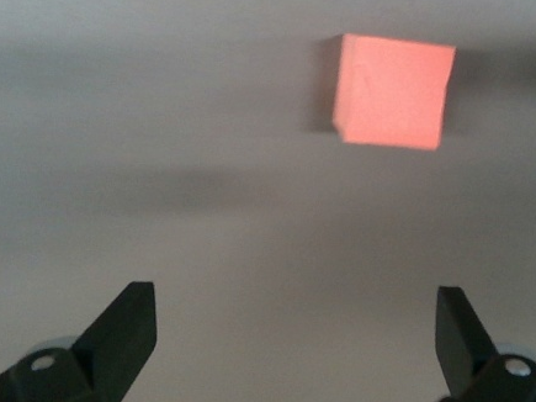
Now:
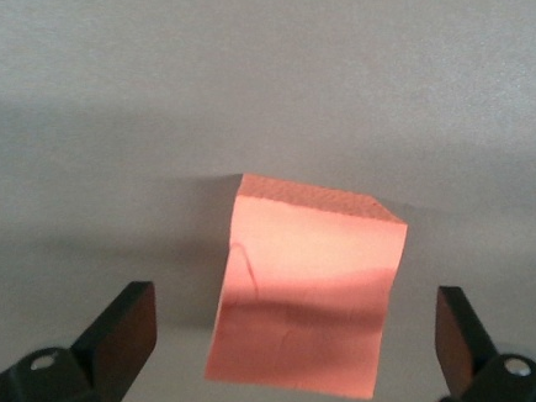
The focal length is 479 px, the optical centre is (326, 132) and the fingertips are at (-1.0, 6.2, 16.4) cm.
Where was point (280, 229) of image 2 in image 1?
[382, 57]
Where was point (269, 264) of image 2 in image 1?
[377, 79]
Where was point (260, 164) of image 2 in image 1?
[354, 26]
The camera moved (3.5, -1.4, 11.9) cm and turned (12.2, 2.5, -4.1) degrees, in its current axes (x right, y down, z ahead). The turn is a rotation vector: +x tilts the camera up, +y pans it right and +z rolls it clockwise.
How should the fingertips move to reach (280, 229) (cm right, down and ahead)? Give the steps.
Match in image 1: (382, 57)
Lens distortion: small
Corrected for the turn = (382, 57) rotated by (-12.2, -2.5, 4.1) degrees = (362, 163)
Shift in x = 362 - 280 = 82 px
Pixels from centre = 362 - 326 = 36 px
Depth = (focal length * move right - pixels from centre * move ahead) / shift = (479 * 3.5 - 36 * 11.9) / 82 = (1676.5 - 428.4) / 82 = 1248.1 / 82 = 15.2 cm
Right of the camera = (x - centre x) * depth / focal length = (280 - 326) * 15.2 / 479 = -1.5 cm
Down from the camera = (y - centre y) * depth / focal length = (229 - 132) * 15.2 / 479 = 3.1 cm
Offset = (right, down, depth) - fingertips = (-1.5, 3.1, 15.2) - (-1.0, 6.2, 16.4) = (-0.5, -3.1, -1.2) cm
Between the fingers? no
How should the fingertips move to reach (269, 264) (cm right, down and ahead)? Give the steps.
Match in image 1: (377, 79)
Lens distortion: small
Corrected for the turn = (377, 79) rotated by (-12.2, -2.5, 4.1) degrees = (356, 184)
Shift in x = 356 - 269 = 87 px
Pixels from centre = 356 - 326 = 30 px
Depth = (focal length * move right - pixels from centre * move ahead) / shift = (479 * 3.5 - 30 * 11.9) / 87 = (1676.5 - 357) / 87 = 1319.5 / 87 = 15.2 cm
Right of the camera = (x - centre x) * depth / focal length = (269 - 326) * 15.2 / 479 = -1.8 cm
Down from the camera = (y - centre y) * depth / focal length = (264 - 132) * 15.2 / 479 = 4.2 cm
Offset = (right, down, depth) - fingertips = (-1.8, 4.2, 15.2) - (-1.0, 6.2, 16.4) = (-0.8, -2.0, -1.2) cm
Between the fingers? no
